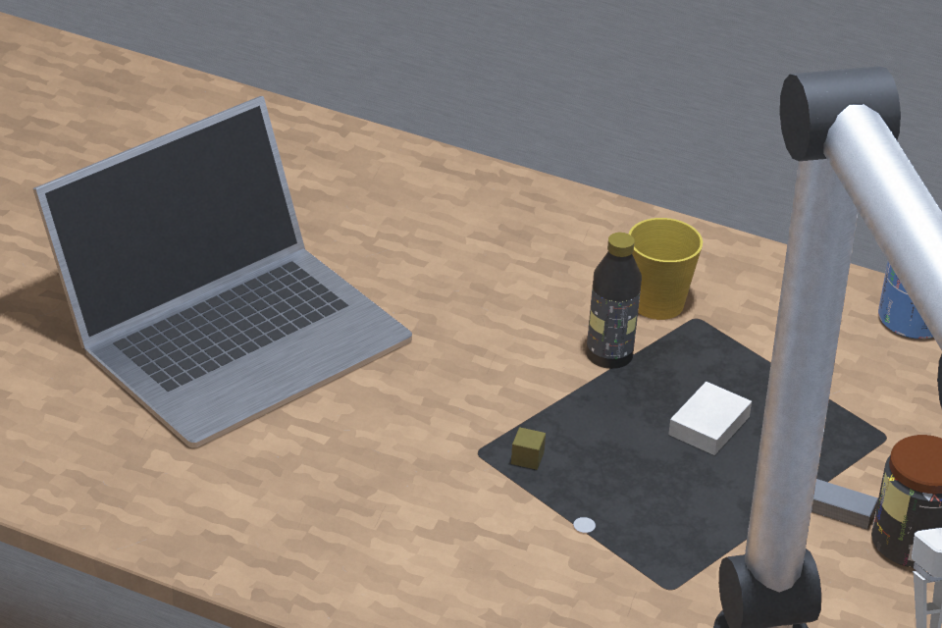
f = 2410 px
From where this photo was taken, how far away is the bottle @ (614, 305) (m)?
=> 2.8 m
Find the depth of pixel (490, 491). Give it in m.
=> 2.7 m
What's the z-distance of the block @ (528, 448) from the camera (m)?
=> 2.7 m
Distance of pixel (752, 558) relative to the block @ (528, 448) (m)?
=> 0.4 m
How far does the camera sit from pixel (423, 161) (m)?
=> 3.2 m
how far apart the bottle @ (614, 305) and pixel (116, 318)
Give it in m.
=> 0.6 m
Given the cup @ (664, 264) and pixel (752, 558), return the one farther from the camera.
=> the cup @ (664, 264)
